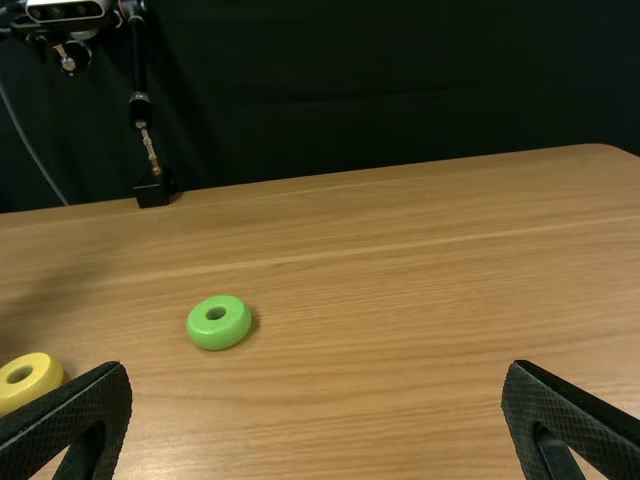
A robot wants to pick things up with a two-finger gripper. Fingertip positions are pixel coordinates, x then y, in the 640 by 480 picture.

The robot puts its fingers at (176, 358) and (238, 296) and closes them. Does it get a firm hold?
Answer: Yes

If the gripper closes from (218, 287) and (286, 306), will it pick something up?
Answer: No

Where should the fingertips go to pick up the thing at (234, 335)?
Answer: [[177, 344], [263, 313]]

